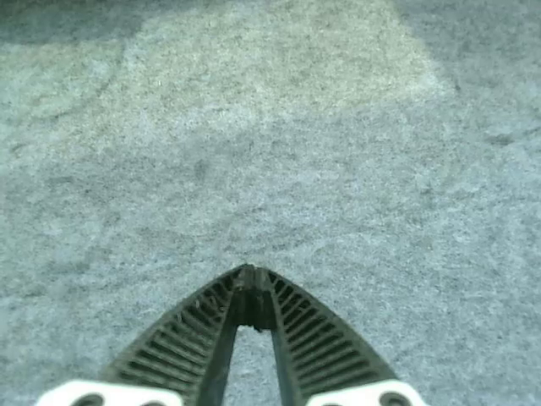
Need the camera-distance difference: the point at (163, 17) minus the point at (98, 313). Give it in millimetres. Leave out the unit.
77
Need the camera-distance difference: the point at (34, 116) minus the point at (265, 359). Give it in millimetres. Leave out the unit.
54
Need the camera-distance difference: the point at (8, 161) minus the point at (52, 363). Give it in millimetres. Leave out the unit.
42
In this picture, how far from the camera is the point at (35, 68), in millimetres? Leave out the unit.
233
Estimate how far the point at (98, 313) lies from the point at (8, 161) in the physical scene. Give it in millimetres. Leave out the unit.
103
Compute the norm of the vector from the point at (163, 17) to the point at (265, 359). Give it in millimetres. Leave out the unit.
218
